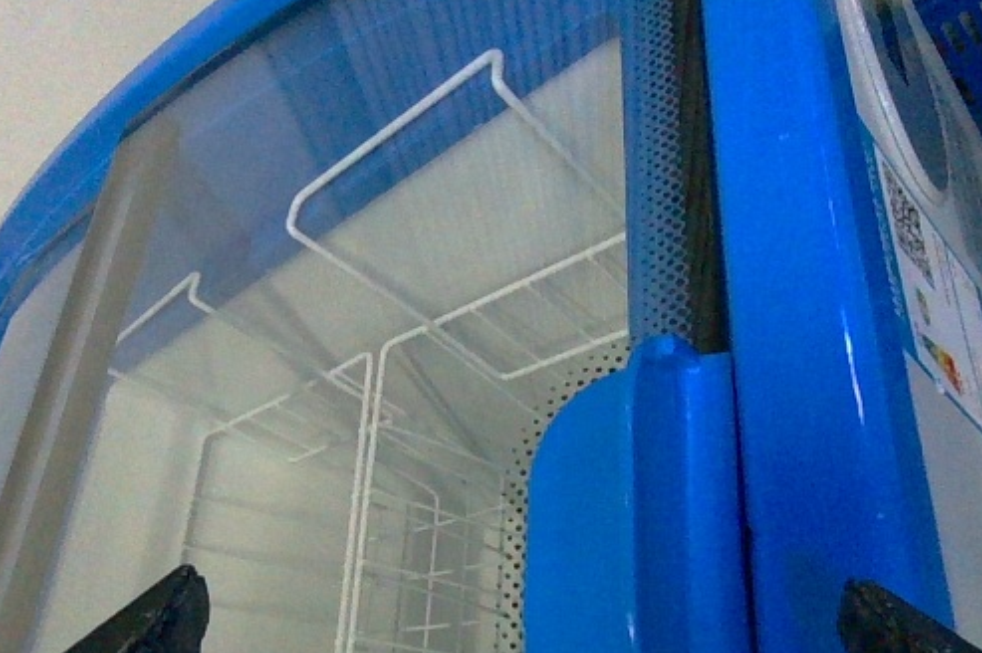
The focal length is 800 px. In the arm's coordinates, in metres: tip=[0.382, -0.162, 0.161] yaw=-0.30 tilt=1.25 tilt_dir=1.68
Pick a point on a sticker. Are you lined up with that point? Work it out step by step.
Sticker: at (959, 317)
Going straight down, the gripper lands at: (692, 649)
Error right in the image ≈ 0.032 m
Error up in the image ≈ 0.098 m
Image right, in the arm's axes = (cos(yaw), sin(yaw)) = (cos(-0.30), sin(-0.30)) = (0.955, -0.296)
Image up, in the arm's axes = (-sin(yaw), cos(yaw)) = (0.296, 0.955)
Move = error right × image right + error up × image up = 0.032 × (0.955, -0.296) + 0.098 × (0.296, 0.955) = (0.060, 0.084) m
Goal = tip + move = (0.382, -0.162) + (0.060, 0.084) = (0.442, -0.078) m
Length of the move = √(0.060² + 0.084²) = 0.103 m
Lined up (within 0.02 m)? 0.103 ≥ 0.02, so no
